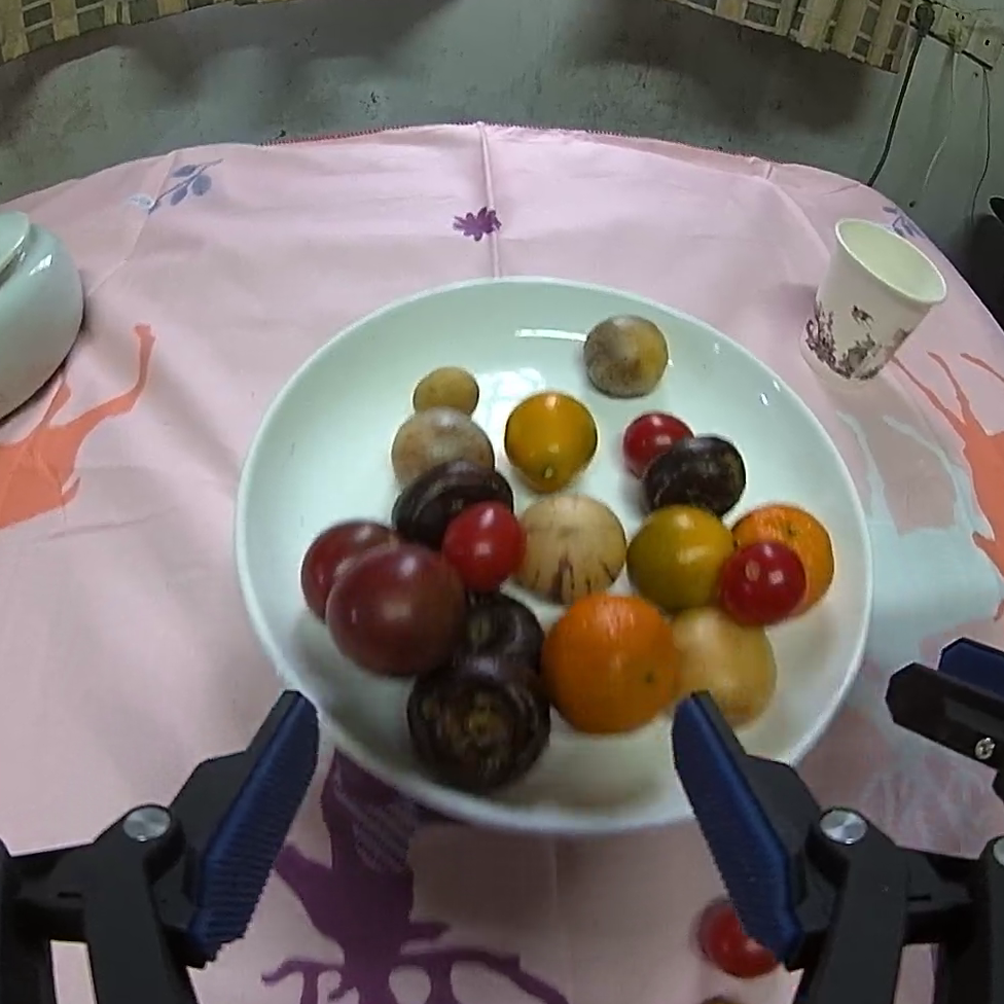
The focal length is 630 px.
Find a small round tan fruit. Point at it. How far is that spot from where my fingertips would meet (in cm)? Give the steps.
Where the fingertips would meet: at (492, 700), depth: about 13.1 cm
Small round tan fruit: at (450, 385), depth: about 26.5 cm
Ahead = object depth - fingertip depth = 26.5 - 13.1 = 13.4 cm
Right of the fingertips: about -1.8 cm
Down from the fingertips: about -9.9 cm
Distance = sqrt(ahead^2 + right^2 + down^2) = sqrt(13.4^2 + (-1.8)^2 + (-9.9)^2) = 16.8 cm
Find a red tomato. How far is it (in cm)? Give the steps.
Pixel: (483, 543)
Edges: (462, 512), (509, 575)
Apparent size = sqrt((509 - 462)^2 + (575 - 512)^2) = 79 px
True size: about 2.6 cm
Depth = focal length * true size / apparent size = 630 * 2.6 / 79 = 20.7 cm
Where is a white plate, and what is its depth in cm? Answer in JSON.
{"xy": [318, 459], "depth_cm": 25.8}
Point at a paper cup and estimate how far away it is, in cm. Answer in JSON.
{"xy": [879, 287], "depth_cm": 26.2}
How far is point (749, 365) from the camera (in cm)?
28.8
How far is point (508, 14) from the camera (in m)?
0.655
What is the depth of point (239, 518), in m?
0.216
